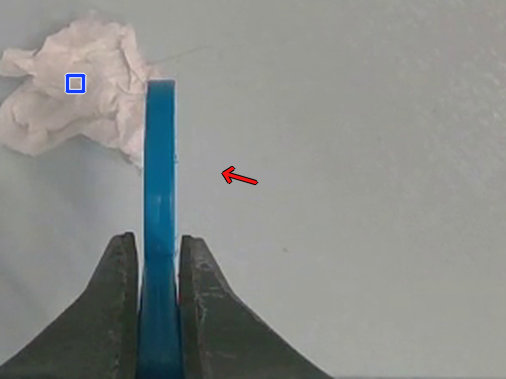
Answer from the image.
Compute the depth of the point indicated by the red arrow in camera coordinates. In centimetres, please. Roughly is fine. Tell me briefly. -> Looks like 31 cm.
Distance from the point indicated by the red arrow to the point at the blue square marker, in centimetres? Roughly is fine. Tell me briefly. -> About 8 cm apart.
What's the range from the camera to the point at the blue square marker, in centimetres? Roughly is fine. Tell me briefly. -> 30 cm from the camera.
